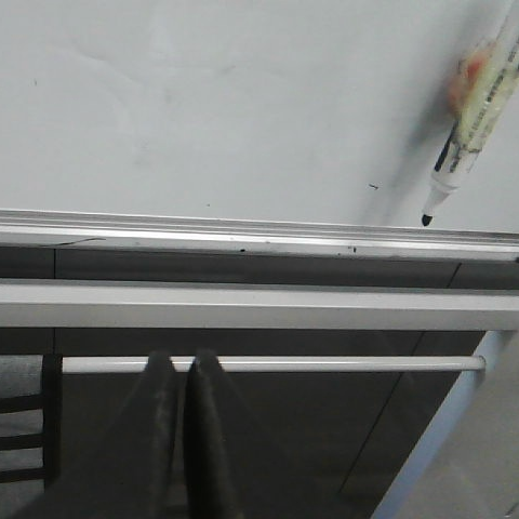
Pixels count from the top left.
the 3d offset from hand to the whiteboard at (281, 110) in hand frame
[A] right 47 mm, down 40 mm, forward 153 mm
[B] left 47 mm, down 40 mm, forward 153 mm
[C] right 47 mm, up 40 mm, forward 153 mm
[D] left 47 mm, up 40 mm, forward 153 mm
C
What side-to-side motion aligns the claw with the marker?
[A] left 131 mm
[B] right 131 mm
B
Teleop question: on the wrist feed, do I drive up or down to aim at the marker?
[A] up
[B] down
A
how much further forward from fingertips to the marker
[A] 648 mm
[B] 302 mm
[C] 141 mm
C
